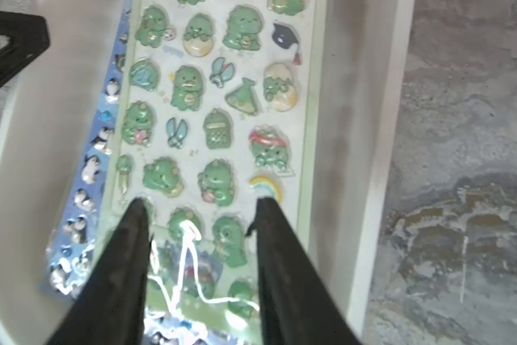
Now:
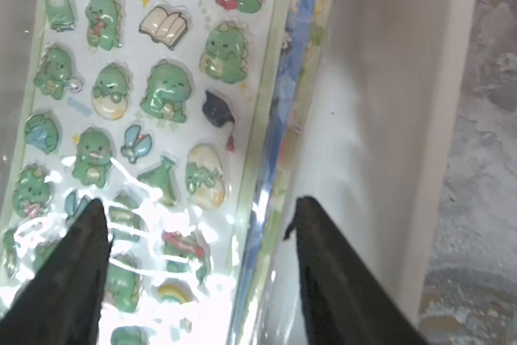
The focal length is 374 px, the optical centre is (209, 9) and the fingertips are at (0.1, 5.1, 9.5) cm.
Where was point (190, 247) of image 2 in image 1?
[273, 141]
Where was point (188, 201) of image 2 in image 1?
[267, 109]
